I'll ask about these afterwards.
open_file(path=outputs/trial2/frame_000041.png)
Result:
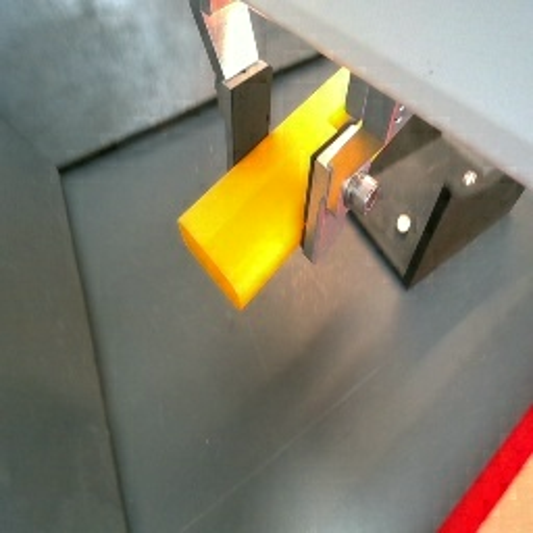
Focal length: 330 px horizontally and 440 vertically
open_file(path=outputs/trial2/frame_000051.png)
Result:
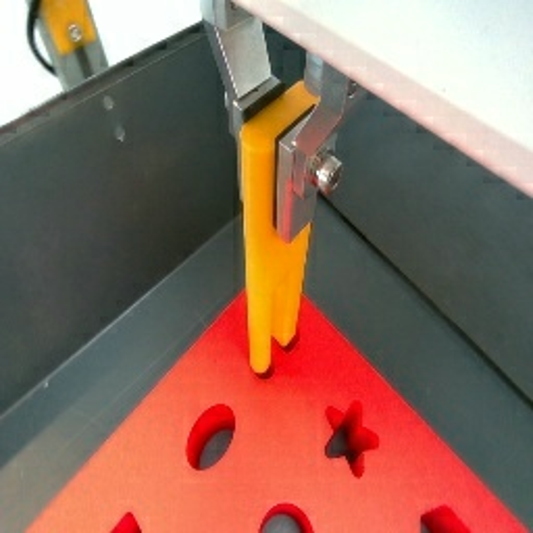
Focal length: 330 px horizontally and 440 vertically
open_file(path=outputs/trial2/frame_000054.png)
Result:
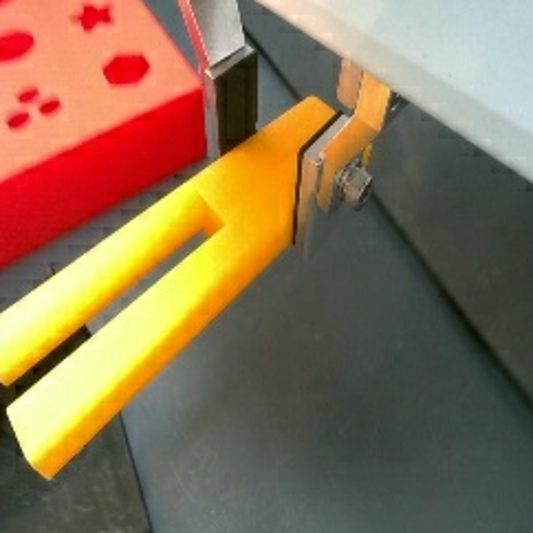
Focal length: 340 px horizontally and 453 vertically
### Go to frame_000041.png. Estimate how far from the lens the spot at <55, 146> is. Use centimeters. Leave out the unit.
28.8

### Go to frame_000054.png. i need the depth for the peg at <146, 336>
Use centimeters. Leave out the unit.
10.1

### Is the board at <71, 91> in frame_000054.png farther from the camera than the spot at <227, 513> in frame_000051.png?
yes

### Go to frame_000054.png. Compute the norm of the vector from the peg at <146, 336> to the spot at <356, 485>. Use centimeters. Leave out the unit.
13.5

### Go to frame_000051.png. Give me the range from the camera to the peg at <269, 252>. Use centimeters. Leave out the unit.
15.7

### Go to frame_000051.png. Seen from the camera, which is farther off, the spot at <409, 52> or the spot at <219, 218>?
spot at <219, 218>

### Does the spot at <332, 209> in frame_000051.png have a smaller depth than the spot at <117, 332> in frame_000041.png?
no

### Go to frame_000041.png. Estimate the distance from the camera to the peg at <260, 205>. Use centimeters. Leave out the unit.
14.3

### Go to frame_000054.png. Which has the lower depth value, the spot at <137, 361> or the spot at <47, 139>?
spot at <137, 361>

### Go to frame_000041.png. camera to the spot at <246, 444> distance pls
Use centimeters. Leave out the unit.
19.1

